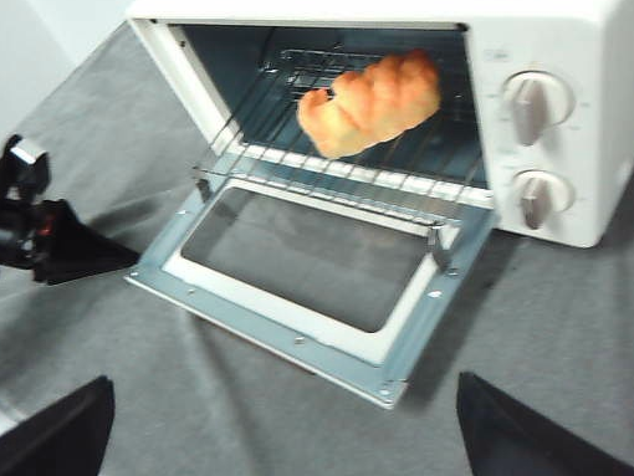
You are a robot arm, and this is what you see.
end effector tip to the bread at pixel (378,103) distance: 0.32 metres
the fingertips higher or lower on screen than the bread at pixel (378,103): lower
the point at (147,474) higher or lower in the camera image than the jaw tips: lower
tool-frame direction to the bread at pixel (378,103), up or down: up
